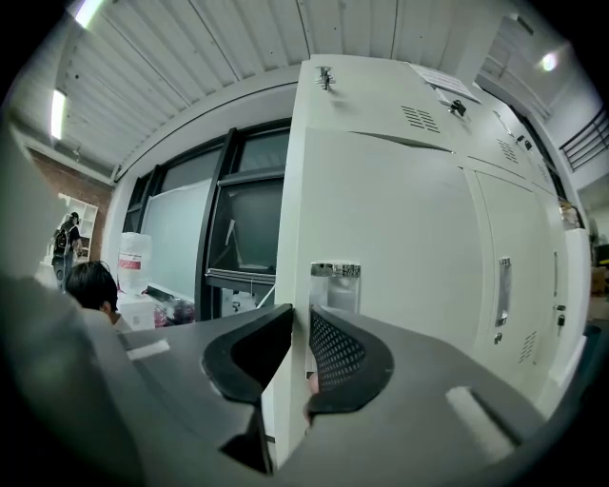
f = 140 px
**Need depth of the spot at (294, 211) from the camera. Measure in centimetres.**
About 18.1 centimetres.

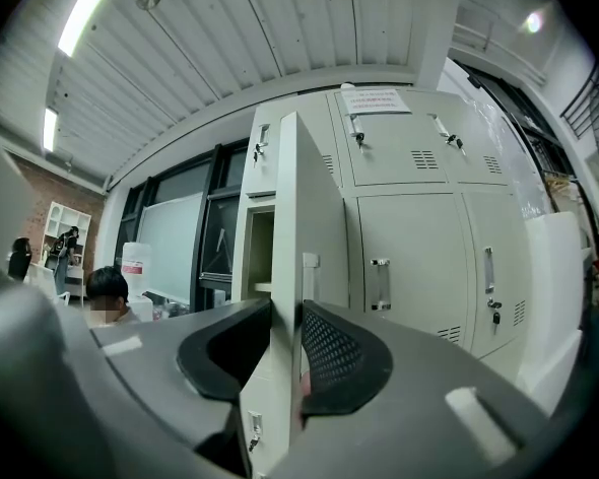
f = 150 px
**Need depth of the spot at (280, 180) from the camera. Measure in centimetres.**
About 12.2 centimetres.

